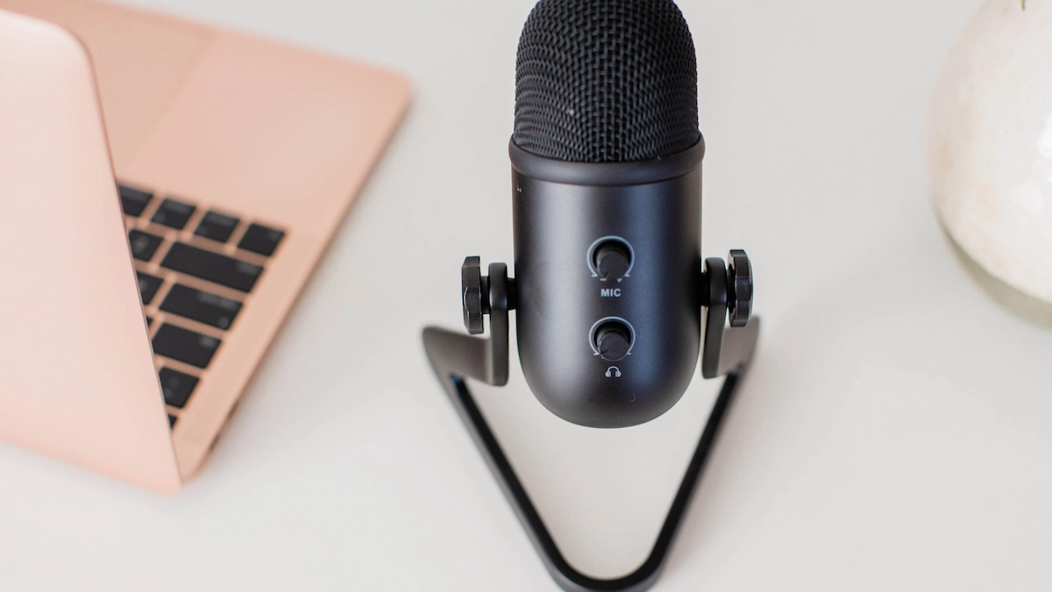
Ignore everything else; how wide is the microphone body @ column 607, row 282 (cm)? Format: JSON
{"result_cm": 6.0}
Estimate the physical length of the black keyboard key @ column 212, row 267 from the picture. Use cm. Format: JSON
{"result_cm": 3.9}
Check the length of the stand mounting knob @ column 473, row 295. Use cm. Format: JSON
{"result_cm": 2.6}
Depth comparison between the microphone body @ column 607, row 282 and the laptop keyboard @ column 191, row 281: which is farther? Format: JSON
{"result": "laptop keyboard"}
